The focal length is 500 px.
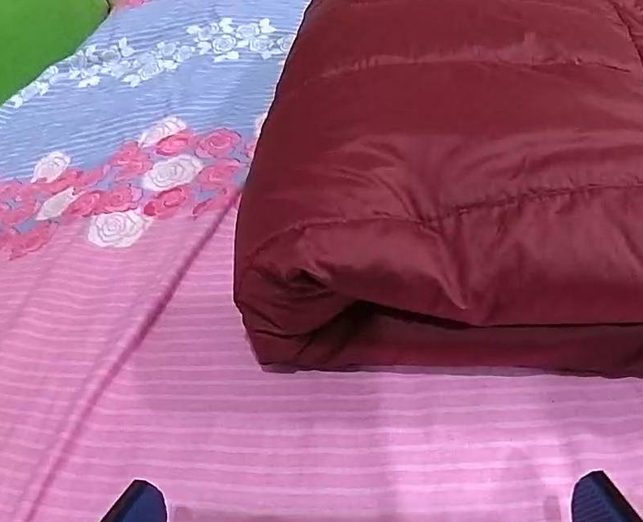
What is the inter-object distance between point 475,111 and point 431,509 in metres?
0.11

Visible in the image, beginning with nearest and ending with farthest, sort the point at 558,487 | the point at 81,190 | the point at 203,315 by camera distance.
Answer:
the point at 558,487 → the point at 203,315 → the point at 81,190

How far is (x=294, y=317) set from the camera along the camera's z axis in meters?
0.14

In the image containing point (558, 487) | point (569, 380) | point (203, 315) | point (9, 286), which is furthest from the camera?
point (9, 286)

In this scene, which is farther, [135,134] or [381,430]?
[135,134]

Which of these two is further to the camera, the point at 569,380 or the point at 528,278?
the point at 569,380

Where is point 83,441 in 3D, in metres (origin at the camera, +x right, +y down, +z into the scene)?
(-0.083, 0.058, 0.148)

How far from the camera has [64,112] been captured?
0.41 metres

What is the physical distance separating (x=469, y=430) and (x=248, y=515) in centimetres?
6.8

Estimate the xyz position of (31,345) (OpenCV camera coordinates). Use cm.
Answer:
(-13.0, 3.2, 19.3)

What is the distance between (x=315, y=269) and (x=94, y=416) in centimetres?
9.8

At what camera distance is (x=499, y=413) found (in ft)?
0.44

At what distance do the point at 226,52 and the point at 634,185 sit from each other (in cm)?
38.2

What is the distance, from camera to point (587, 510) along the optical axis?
0.09 m

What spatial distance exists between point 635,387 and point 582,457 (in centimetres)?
3.3

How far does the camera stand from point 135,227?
10.12 inches

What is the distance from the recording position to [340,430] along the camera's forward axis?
0.460 feet

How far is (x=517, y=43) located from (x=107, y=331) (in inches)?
7.56

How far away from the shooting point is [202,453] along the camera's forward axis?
0.462ft

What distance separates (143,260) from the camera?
0.753 feet

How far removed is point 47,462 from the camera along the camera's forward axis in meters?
0.14

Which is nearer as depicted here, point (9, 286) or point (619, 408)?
point (619, 408)

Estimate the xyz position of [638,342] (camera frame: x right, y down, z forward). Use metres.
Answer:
(0.095, 0.022, 0.127)
